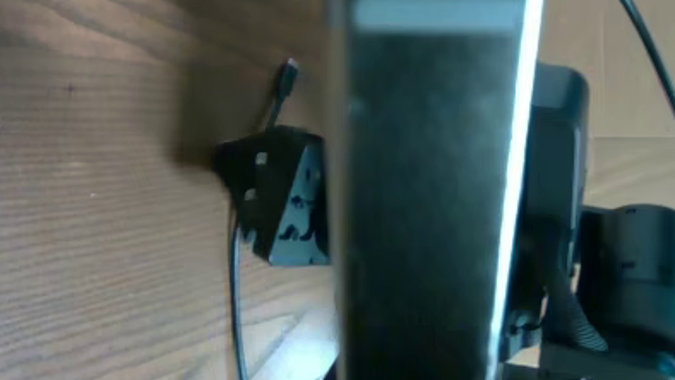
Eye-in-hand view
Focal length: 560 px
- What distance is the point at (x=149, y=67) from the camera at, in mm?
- ~316 mm.
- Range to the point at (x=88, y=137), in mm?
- ~287 mm.
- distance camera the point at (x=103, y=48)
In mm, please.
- ~291 mm.
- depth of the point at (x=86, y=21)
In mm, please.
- ~282 mm.
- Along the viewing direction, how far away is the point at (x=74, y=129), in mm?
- ~281 mm.
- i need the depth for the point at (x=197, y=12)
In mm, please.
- ~343 mm.
